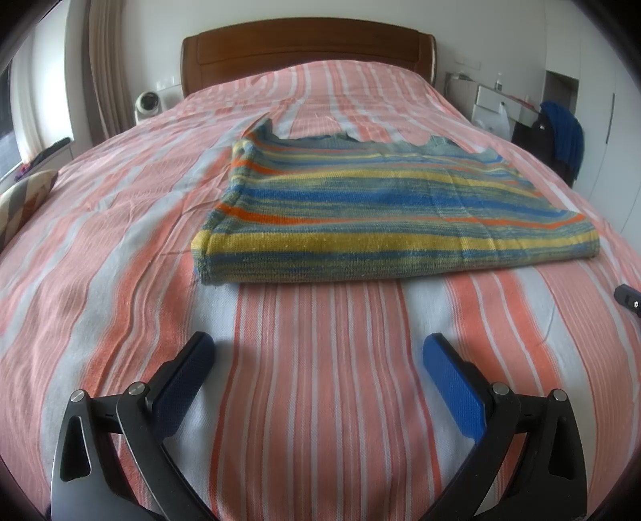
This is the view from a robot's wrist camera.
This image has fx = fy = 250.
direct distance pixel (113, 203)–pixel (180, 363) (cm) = 24.0
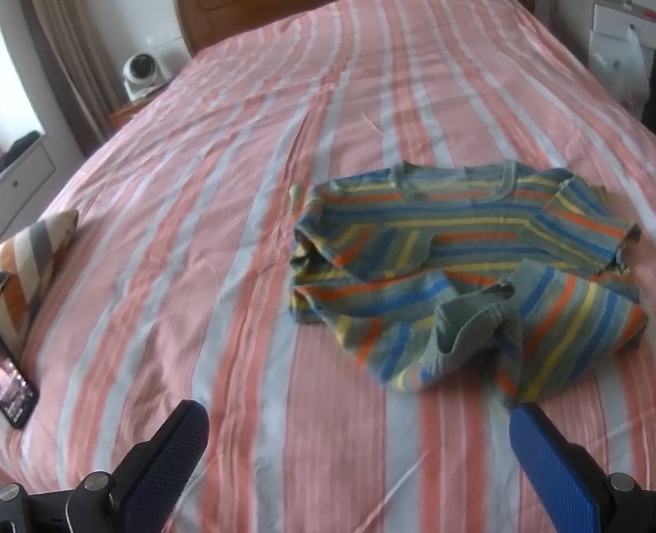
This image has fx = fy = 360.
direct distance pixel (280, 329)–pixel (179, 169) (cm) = 47.4
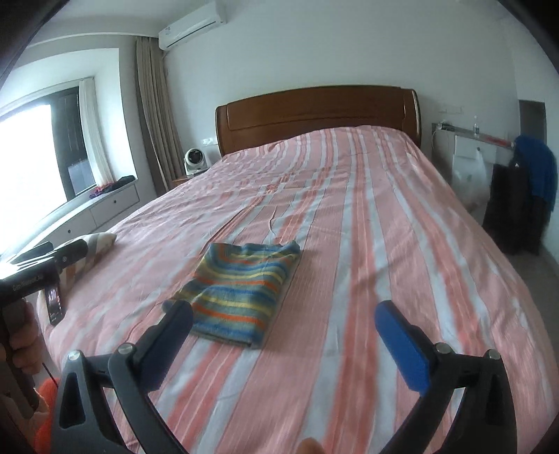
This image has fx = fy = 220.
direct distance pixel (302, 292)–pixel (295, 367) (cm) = 14.7
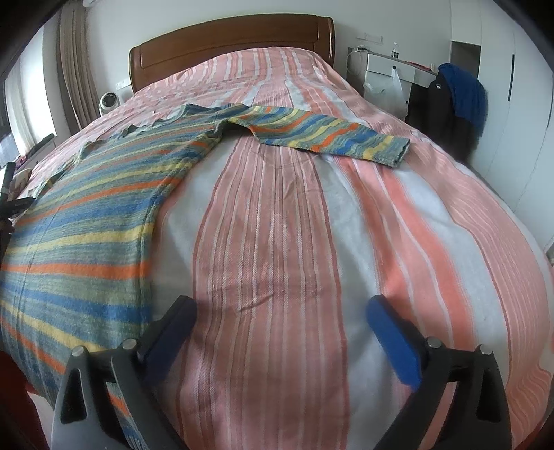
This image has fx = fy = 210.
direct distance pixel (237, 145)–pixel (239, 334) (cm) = 19.6
